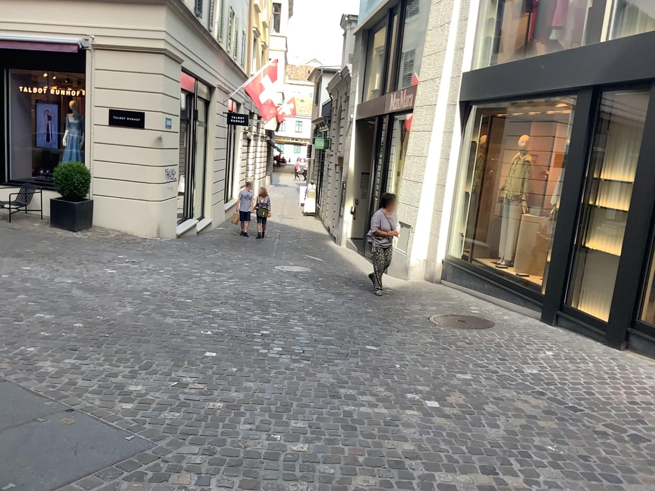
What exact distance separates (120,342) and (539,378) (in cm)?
343

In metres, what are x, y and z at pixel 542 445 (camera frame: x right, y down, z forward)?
(1.27, 1.15, 3.12)

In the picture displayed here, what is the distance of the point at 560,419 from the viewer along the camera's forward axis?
354cm

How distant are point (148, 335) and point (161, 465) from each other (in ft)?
7.51

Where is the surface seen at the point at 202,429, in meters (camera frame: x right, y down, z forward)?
(-0.66, 1.02, 3.00)

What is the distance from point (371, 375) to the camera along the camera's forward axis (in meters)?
4.17

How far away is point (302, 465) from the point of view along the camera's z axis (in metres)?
2.67

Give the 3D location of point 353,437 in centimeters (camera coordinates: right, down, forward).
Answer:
(17, 107, 304)

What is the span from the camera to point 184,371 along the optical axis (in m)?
3.93

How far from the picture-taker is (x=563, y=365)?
190 inches

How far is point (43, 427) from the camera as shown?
9.41 feet

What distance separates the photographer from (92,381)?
3.59 metres

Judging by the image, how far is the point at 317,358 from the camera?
4.52 m

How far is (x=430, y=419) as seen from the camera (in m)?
3.39
